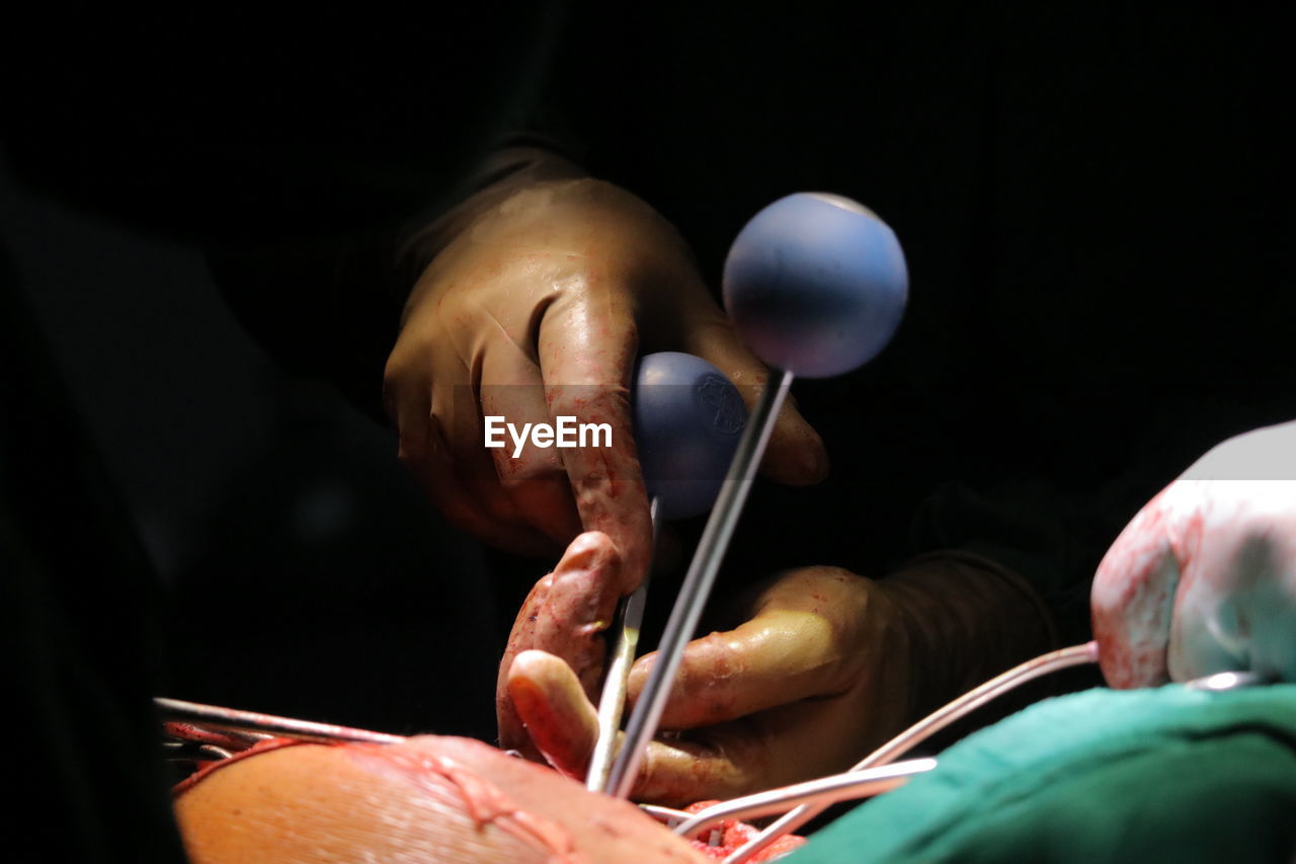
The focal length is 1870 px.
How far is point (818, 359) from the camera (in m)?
0.59
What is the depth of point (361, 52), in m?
0.46
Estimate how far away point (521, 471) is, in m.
0.72
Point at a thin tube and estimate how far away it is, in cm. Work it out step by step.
Pixel: (697, 587)
Edge pixels: (615, 794), (782, 374)
Size in pixels = sqrt((782 - 615)**2 + (794 - 374)**2) = 452 px
Real size ~ 13.7 cm
Depth = focal length * real size / size in pixels = 1870 * 13.7 / 452 = 56.7 cm
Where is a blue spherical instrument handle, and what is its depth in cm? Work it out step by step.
Pixel: (684, 430)
Edge pixels: (681, 354), (689, 516)
Size in pixels = sqrt((689 - 681)**2 + (516 - 354)**2) = 162 px
Real size ~ 6.1 cm
Depth = focal length * real size / size in pixels = 1870 * 6.1 / 162 = 70.4 cm
